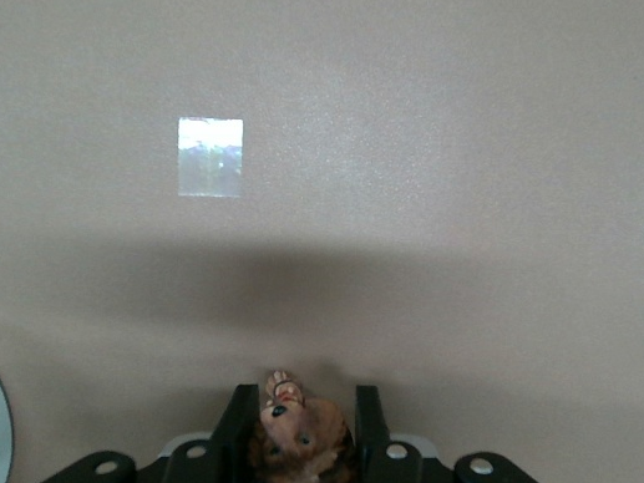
Operator: Locate the lion statue and estimate the distance from the camera (inches). It may not be in the frame, in which case answer 'None'.
Robot: 300,452, 4.9 inches
Operator: At what distance from the camera does the spot at 292,158 appear in inches?
Robot: 7.3 inches
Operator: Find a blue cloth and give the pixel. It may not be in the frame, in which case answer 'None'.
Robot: None
